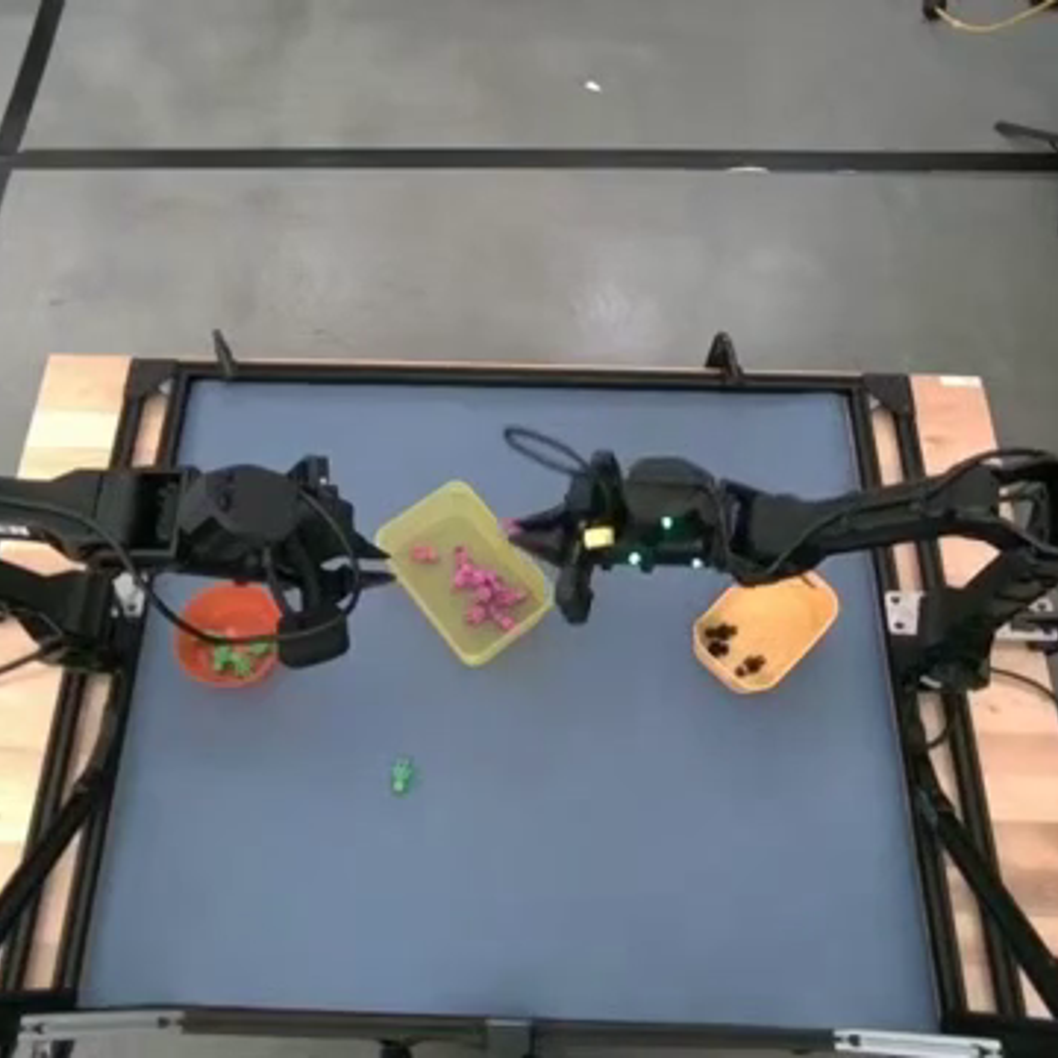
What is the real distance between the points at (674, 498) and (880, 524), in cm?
16.4
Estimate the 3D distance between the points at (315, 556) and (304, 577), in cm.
4.3
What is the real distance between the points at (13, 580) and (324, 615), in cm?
32.0
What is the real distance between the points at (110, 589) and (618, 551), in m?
0.515
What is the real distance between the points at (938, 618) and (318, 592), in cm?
59.2
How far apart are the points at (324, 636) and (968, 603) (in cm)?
58.8
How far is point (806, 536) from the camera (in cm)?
79.7
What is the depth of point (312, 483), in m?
0.772
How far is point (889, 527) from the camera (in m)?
0.746
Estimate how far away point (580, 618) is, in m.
0.880
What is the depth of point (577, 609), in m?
0.870
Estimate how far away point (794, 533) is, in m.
0.804
